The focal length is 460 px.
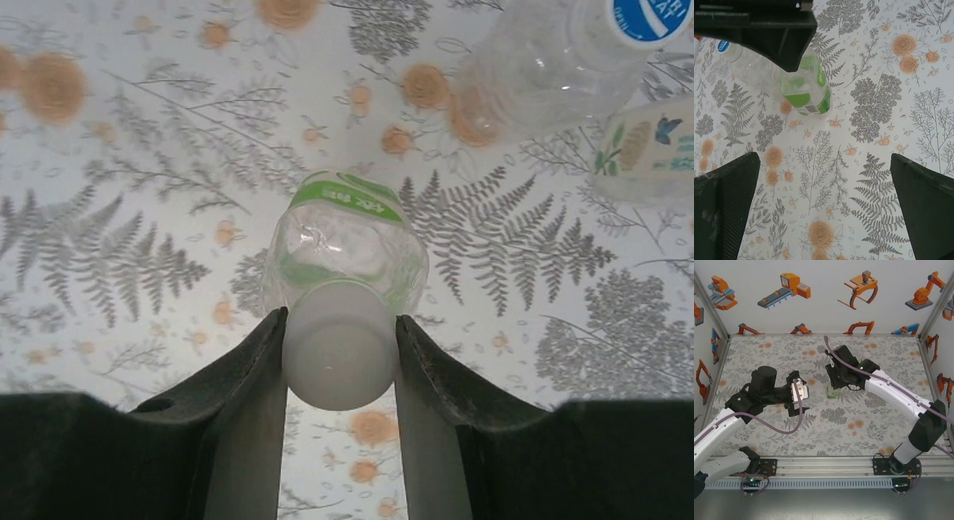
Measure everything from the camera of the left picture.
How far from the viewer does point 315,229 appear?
0.564 feet

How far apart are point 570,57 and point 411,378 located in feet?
0.455

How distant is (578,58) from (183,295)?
284mm

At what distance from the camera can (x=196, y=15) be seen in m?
0.300

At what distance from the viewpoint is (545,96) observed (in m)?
0.197

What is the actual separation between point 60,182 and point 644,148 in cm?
37.4

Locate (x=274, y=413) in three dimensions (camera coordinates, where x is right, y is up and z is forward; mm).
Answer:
(-17, -36, 108)

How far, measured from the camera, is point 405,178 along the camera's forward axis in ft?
1.028

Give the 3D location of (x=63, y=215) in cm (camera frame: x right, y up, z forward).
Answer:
(-20.6, 3.2, 32.9)

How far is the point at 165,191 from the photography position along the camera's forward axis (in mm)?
322

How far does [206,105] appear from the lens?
0.310 m

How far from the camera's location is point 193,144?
1.035 feet

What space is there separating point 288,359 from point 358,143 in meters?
0.215

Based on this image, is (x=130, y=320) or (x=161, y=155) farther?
(x=130, y=320)

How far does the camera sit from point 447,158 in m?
0.310

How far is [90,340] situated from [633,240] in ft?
1.323

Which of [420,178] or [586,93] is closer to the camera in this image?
[586,93]

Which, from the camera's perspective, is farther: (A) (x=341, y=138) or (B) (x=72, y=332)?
(B) (x=72, y=332)

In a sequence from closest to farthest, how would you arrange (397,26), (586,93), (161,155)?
(586,93) < (397,26) < (161,155)

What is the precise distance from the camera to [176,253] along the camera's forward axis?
13.00 inches

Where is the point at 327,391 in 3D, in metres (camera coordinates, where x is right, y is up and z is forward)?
(-0.005, -0.037, 0.127)

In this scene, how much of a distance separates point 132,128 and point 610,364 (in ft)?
1.250

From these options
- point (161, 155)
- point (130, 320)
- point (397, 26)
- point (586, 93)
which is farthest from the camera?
point (130, 320)
